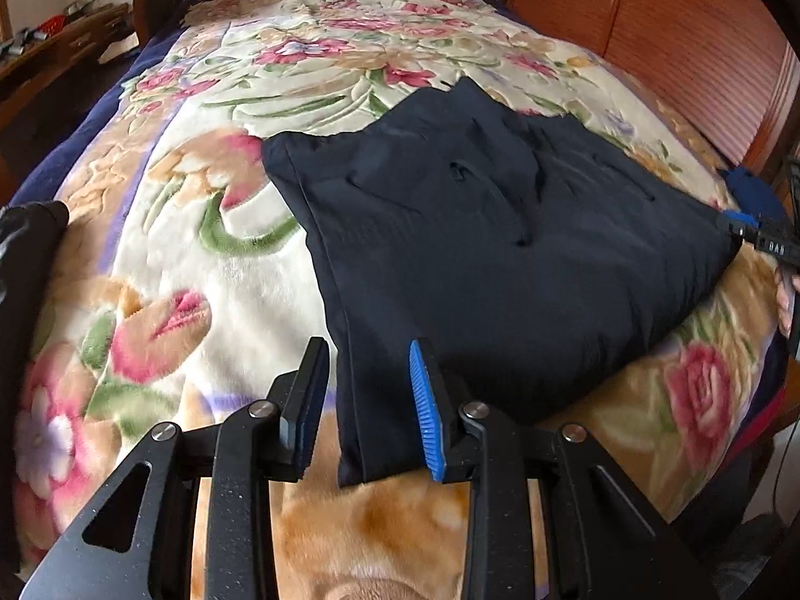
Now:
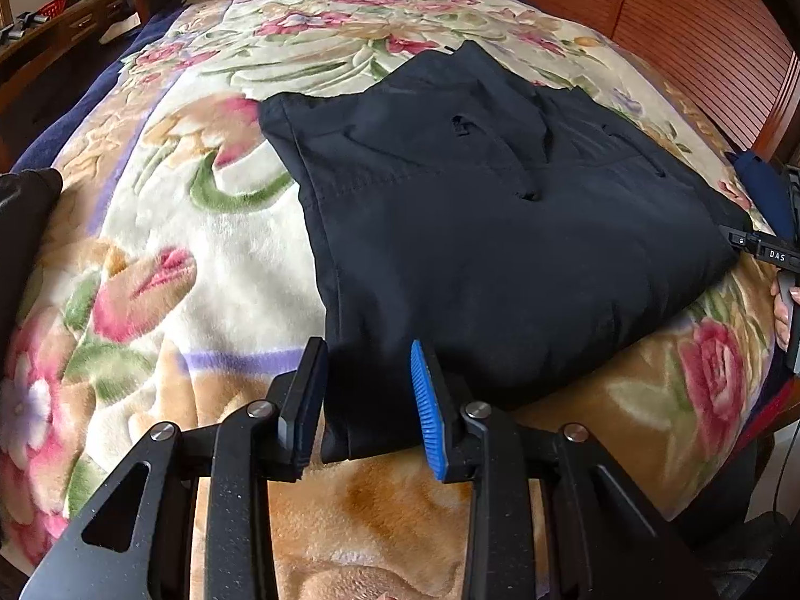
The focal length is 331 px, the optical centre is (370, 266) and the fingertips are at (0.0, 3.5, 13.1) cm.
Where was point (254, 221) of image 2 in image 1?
[264, 265]
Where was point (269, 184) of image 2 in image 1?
[276, 228]
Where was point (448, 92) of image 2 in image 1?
[445, 133]
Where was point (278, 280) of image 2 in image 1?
[290, 325]
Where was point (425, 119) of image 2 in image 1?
[424, 163]
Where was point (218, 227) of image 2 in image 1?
[229, 271]
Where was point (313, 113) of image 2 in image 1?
[316, 155]
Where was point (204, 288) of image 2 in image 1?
[220, 332]
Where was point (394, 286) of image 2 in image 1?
[400, 327]
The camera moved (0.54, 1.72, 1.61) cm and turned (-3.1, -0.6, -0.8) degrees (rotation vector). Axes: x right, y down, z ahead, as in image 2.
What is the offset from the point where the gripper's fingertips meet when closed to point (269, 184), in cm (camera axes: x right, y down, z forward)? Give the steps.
Same point in image 1: (276, 228)
Lens distortion: too large to triangulate
Estimated depth ≈ 23.4 cm
Right of the camera ≈ -7.5 cm
Down from the camera ≈ -6.1 cm
From the fingertips = (right, down, depth) - fingertips = (-7.5, -6.1, 23.4) - (0.0, 3.5, 13.1) = (-7.5, -9.6, 10.3) cm
Between the fingers? no
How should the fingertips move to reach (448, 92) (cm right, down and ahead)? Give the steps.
Same point in image 1: (445, 133)
Lens distortion: too large to triangulate
Estimated depth ≈ 24.3 cm
Right of the camera ≈ 6.6 cm
Down from the camera ≈ -14.6 cm
From the fingertips = (right, down, depth) - fingertips = (6.6, -14.6, 24.3) - (0.0, 3.5, 13.1) = (6.6, -18.1, 11.2) cm
Between the fingers? no
